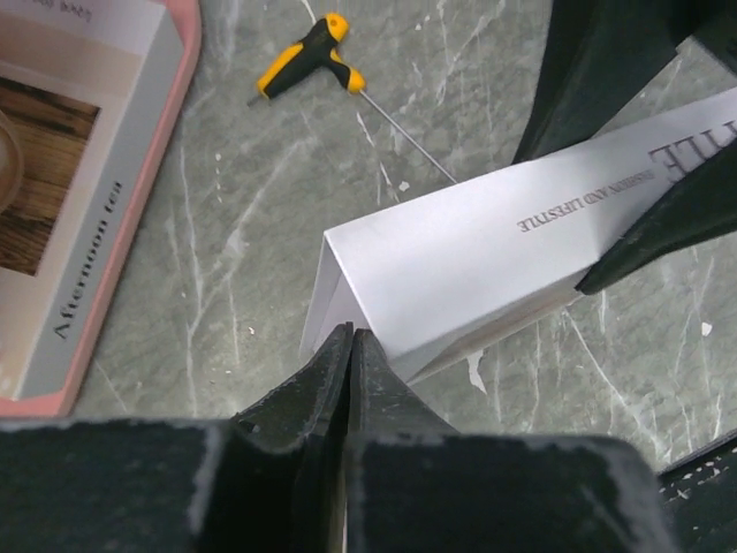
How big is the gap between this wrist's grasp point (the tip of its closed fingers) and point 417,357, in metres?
0.019

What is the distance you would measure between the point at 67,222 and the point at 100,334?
9.1cm

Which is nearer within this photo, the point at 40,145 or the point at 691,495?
the point at 40,145

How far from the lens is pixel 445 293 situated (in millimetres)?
145

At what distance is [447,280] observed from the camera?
14.7 cm

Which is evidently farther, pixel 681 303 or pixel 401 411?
pixel 681 303

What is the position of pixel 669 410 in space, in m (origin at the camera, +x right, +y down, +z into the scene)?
(0.214, 0.095, 0.346)

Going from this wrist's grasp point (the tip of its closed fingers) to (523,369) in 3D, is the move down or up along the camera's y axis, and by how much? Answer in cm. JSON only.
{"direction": "down", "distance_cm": 4.5}

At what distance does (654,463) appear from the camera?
340 mm

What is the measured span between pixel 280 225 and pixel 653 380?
0.284 m

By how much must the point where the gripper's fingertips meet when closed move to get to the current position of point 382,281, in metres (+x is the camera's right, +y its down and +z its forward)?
(0.008, -0.017, -0.006)

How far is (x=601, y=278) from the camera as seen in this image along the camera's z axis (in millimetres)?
165

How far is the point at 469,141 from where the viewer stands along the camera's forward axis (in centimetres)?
35.7

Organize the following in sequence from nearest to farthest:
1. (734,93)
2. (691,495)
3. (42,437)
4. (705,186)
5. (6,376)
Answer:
(42,437), (705,186), (734,93), (6,376), (691,495)

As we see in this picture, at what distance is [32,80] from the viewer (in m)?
0.259

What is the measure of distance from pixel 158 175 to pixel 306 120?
10.7cm

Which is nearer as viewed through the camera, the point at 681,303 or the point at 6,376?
the point at 6,376

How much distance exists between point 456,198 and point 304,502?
0.391 feet

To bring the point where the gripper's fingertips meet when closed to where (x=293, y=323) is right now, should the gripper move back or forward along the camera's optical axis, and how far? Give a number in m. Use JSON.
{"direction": "forward", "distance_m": 0.179}

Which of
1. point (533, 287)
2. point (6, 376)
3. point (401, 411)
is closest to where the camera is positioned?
point (401, 411)

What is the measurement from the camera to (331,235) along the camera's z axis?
146 mm

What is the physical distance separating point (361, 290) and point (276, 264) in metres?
0.201

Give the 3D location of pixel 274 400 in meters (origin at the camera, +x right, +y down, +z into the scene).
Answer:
(-0.017, 0.022, 0.090)

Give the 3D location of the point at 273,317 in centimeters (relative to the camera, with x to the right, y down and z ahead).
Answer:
(-6.2, 2.7, 32.8)

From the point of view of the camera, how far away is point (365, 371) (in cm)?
10.5

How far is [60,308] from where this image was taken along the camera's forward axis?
0.257 meters

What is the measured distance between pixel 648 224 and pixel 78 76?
27.8 centimetres
